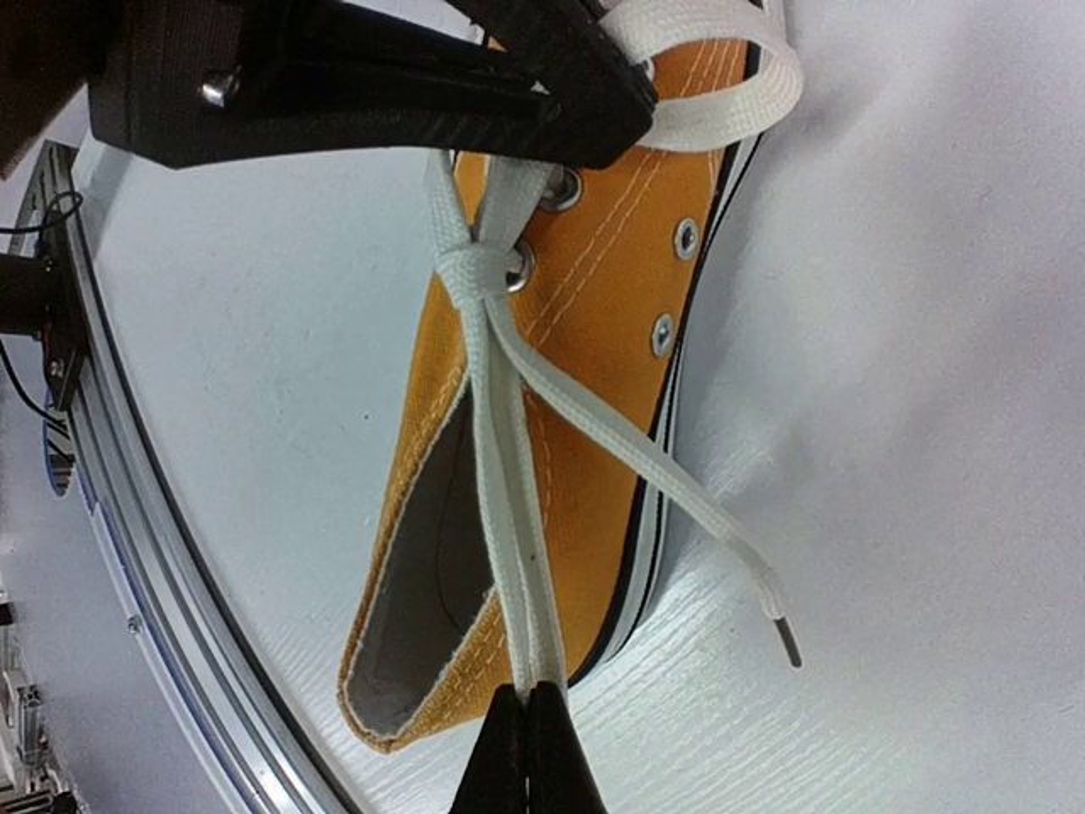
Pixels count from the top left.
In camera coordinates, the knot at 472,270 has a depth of 3.6 in.
